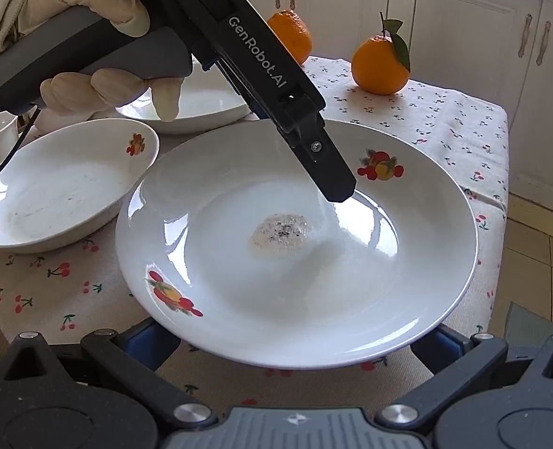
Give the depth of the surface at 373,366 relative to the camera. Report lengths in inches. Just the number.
6.2
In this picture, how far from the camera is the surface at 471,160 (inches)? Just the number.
12.5
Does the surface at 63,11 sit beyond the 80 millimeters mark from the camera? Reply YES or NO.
YES.
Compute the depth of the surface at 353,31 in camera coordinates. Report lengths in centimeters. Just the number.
101.9
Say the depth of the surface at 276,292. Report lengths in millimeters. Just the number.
149
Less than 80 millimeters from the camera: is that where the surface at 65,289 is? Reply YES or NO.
NO.
